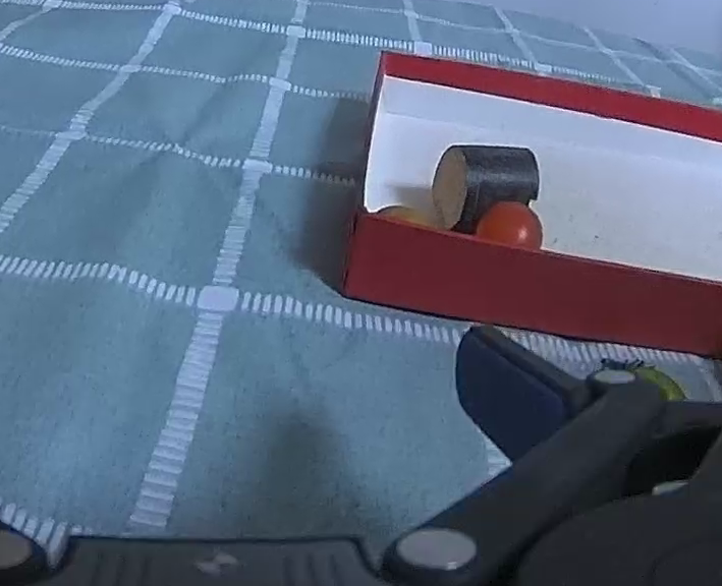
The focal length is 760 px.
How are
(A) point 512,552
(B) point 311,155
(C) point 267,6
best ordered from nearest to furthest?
(A) point 512,552, (B) point 311,155, (C) point 267,6

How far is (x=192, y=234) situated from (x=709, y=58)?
59.7 centimetres

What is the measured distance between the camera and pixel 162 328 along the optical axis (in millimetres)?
232

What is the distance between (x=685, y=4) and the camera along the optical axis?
1049mm

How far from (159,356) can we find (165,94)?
20.8 centimetres

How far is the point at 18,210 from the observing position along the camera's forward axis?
269 mm

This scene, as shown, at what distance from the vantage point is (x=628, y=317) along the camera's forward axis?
0.254 metres

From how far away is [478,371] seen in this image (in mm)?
137

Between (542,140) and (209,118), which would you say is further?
(542,140)

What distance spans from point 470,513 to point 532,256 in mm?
177

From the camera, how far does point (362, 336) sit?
247 mm

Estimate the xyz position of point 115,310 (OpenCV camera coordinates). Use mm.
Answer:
(-77, 7, 233)

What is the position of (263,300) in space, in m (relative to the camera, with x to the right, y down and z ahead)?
(-0.032, 0.003, 0.253)

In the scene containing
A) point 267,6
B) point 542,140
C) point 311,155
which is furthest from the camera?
point 267,6

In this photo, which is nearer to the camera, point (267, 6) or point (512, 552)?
point (512, 552)

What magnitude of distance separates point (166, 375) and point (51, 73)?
0.816 feet

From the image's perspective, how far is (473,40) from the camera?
0.560 m

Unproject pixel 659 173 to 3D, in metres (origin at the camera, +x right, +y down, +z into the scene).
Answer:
(0.165, -0.058, 0.390)

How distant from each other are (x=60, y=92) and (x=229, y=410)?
23.8cm

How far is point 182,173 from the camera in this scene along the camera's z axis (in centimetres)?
31.5

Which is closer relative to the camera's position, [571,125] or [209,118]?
[209,118]

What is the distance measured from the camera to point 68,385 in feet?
0.666

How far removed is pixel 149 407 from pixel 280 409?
0.037 m
